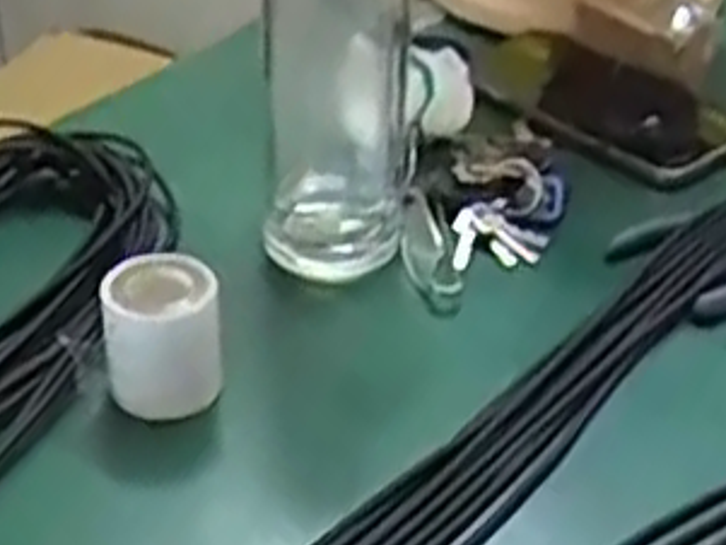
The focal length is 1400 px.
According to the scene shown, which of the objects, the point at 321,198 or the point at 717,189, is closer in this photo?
the point at 321,198

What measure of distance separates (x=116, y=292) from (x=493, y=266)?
0.192 m

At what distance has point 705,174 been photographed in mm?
728

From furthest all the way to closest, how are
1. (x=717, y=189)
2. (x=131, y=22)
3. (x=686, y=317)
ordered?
(x=131, y=22)
(x=717, y=189)
(x=686, y=317)

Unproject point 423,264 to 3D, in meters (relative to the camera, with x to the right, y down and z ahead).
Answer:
(0.027, -0.004, 0.635)

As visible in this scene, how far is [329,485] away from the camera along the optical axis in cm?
57.9

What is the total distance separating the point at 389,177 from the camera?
0.661 m

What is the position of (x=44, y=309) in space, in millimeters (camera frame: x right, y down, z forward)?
(-134, 16, 583)

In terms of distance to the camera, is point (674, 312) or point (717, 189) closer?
point (674, 312)

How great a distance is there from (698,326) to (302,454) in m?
0.183

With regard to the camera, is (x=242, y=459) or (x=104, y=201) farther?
(x=104, y=201)

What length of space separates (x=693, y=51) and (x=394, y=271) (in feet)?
0.747

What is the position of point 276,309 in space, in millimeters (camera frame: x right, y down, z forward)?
(-41, 18, 666)

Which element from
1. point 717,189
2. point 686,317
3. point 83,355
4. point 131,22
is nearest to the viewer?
point 83,355

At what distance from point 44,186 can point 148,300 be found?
18.1 cm

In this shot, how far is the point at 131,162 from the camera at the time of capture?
67.9cm

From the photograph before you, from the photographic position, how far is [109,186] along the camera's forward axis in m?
0.679

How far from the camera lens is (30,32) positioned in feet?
5.787

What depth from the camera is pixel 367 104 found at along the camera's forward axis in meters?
0.667

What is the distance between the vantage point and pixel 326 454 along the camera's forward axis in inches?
23.36

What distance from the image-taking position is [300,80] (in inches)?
24.44

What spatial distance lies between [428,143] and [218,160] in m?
0.111

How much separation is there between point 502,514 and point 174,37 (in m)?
1.107
